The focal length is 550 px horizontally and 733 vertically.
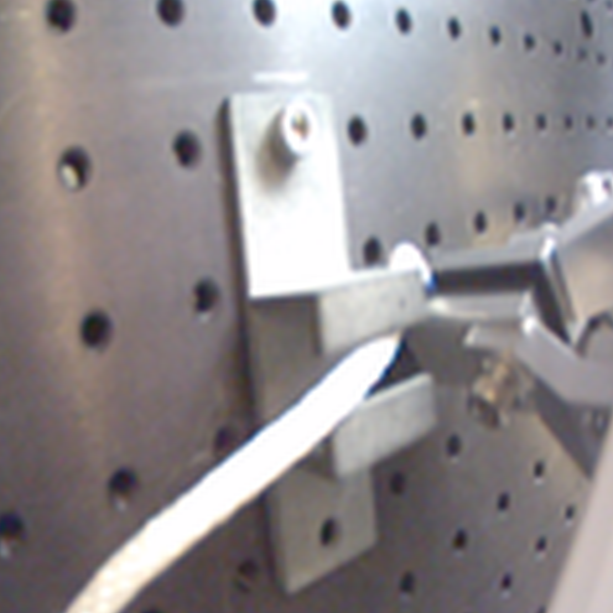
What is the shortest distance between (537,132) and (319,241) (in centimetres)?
11.5

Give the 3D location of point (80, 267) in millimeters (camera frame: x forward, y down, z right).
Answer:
(99, -6, -43)

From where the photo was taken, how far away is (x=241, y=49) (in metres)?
0.120

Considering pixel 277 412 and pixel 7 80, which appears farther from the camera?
pixel 277 412

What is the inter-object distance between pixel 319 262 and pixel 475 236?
6.5cm

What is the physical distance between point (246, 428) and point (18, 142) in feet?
0.218

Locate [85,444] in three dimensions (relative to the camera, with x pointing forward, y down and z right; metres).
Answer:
(0.099, 0.020, -0.043)

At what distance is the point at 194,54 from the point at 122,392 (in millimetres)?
56

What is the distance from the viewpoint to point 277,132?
0.119 metres

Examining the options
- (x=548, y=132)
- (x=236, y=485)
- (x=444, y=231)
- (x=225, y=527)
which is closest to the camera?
(x=236, y=485)

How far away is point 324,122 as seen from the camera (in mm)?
130

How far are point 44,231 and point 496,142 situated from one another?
0.144 m

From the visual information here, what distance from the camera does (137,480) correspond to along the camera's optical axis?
0.347 feet

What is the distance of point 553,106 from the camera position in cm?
20.2

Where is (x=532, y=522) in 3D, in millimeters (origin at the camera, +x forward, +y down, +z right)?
(189, 61, 85)

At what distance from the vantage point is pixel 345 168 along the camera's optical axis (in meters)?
0.138

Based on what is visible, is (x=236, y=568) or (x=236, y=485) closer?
(x=236, y=485)

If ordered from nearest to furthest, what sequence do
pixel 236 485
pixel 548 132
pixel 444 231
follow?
pixel 236 485 → pixel 444 231 → pixel 548 132

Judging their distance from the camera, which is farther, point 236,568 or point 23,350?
point 236,568

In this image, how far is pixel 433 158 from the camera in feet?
0.516

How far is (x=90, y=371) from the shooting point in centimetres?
10.0

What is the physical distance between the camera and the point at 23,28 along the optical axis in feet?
0.300

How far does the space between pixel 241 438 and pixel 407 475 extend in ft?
0.177
